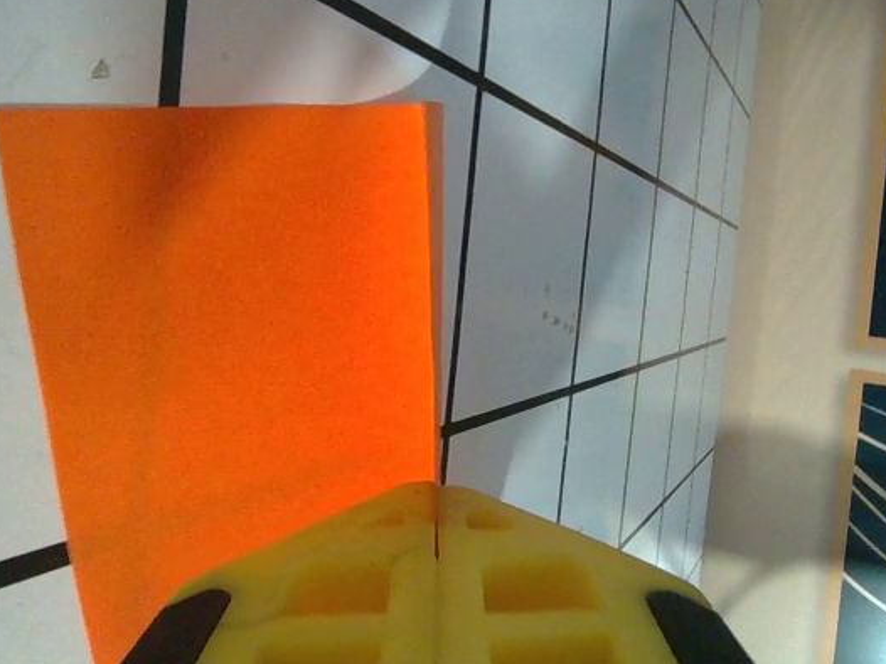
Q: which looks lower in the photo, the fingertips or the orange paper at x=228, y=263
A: the fingertips
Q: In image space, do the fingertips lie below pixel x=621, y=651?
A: no
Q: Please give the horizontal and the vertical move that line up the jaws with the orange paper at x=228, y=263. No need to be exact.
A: left by 0.03 meters / up by 0.02 meters
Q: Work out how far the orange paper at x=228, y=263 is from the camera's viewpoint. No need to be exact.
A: about 0.12 meters
